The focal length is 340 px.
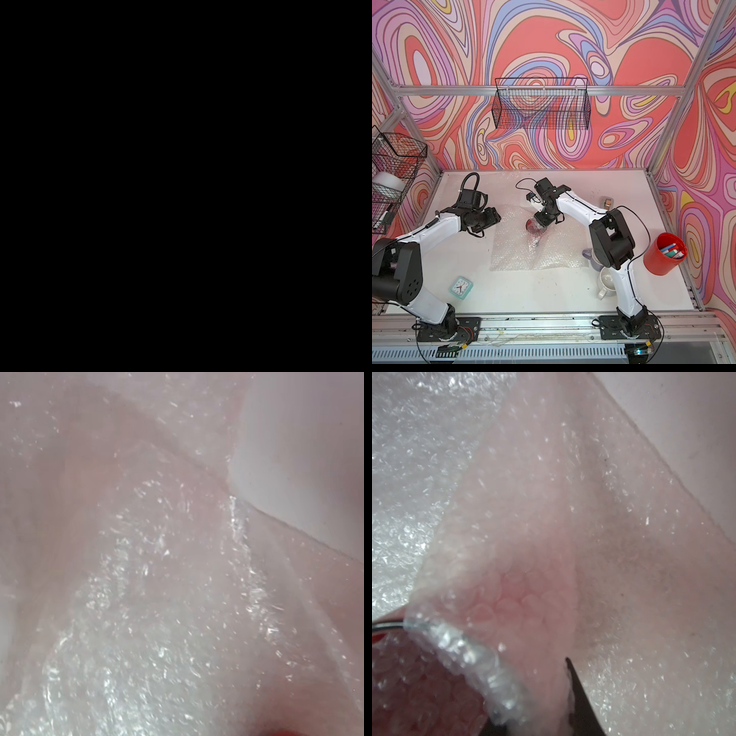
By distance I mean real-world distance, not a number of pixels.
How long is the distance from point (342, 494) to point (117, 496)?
0.176 meters

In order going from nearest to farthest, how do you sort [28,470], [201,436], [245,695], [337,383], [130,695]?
1. [28,470]
2. [130,695]
3. [201,436]
4. [245,695]
5. [337,383]

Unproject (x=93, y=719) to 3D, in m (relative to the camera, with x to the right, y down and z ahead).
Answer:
(-0.042, 0.075, 0.159)

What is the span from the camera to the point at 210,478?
205 mm

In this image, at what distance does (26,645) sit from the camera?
13.7cm

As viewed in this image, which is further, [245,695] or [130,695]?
[245,695]

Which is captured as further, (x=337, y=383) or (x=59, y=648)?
(x=337, y=383)

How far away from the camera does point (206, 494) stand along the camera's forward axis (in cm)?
20.4

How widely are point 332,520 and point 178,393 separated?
142 mm

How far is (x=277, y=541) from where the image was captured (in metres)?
0.241

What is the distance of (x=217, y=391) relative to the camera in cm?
20.9

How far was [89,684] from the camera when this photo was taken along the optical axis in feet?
0.517

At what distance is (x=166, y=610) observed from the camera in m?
0.187

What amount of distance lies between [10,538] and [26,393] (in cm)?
5.9

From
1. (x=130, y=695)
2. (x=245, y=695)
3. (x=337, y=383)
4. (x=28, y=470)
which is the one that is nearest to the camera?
(x=28, y=470)

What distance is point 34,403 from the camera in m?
0.140

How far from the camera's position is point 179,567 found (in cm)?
19.2

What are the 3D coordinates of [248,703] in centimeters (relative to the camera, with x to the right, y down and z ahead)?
(3.7, 8.5, 22.9)

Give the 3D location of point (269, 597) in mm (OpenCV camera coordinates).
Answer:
(49, 25, 238)

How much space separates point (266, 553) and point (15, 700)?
0.545 ft

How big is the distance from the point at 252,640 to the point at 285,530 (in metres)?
0.068

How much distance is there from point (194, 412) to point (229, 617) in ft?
0.355

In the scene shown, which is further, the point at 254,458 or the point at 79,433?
the point at 254,458
